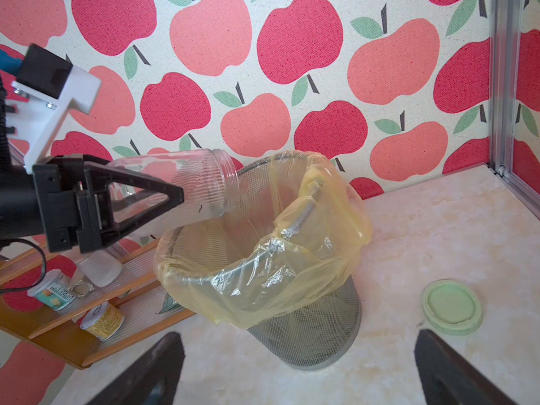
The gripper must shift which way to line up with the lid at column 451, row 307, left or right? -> right
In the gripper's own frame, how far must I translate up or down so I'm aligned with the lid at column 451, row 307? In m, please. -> 0.212 m down
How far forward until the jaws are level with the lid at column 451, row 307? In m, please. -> about 0.214 m
